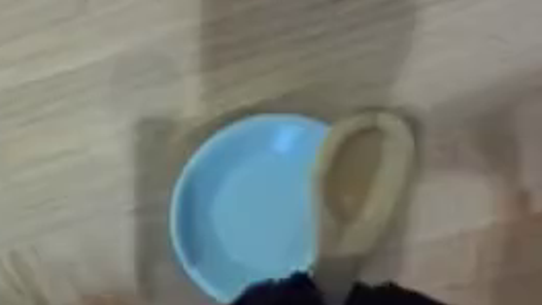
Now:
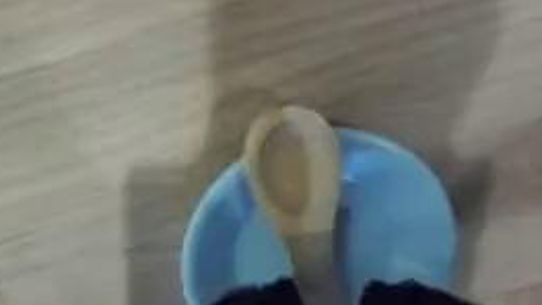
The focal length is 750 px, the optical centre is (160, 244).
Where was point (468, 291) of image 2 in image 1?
[397, 246]
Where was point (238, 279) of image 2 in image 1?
[216, 235]
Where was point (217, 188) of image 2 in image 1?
[193, 162]
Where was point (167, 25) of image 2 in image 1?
[156, 42]
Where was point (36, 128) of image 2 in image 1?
[61, 118]
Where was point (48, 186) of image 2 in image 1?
[70, 162]
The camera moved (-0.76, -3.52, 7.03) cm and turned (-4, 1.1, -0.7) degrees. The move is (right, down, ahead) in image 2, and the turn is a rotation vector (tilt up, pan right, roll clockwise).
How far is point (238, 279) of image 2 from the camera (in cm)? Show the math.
Same point in image 1: (216, 235)
Lens distortion: small
With the camera's turn undone = (216, 235) rotated by (4, -1.1, 0.7) degrees = (202, 183)
Disparity in y = 183 - 279 = -96 px
Pixels from centre = 183 - 244 = -61 px
Depth = (focal length * move down - pixels from centre * move ahead) / disparity = (750 * (-3.52) - (-61) * 7.03) / (-96) = (-2640 - (-428.83)) / (-96) = -2211.17 / (-96) = 23.0 cm
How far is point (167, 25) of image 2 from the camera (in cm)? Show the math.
Same point in image 1: (156, 42)
Lens distortion: small
With the camera's turn undone = (156, 42) rotated by (4, -1.1, 0.7) degrees = (144, -16)
Disparity in y = -16 - 25 = -41 px
Pixels from centre = -16 - 244 = -260 px
Depth = (focal length * move down - pixels from centre * move ahead) / disparity = (750 * (-3.52) - (-260) * 7.03) / (-41) = (-2640 - (-1827.8)) / (-41) = -812.2 / (-41) = 19.8 cm
